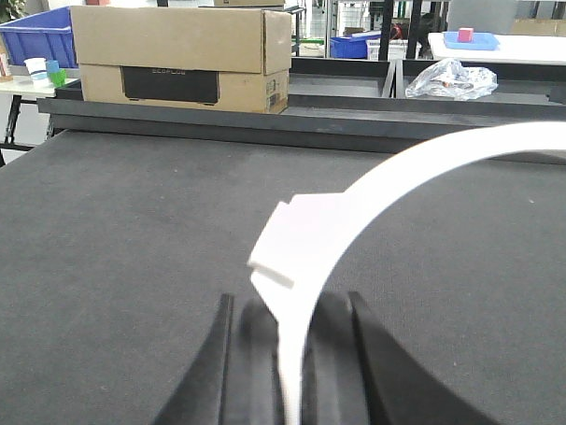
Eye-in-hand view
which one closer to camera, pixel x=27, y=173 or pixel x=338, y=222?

Going with pixel x=338, y=222.

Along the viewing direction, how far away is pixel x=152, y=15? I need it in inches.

The depth is 42.3 in.

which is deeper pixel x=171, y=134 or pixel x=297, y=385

Probably pixel x=171, y=134.

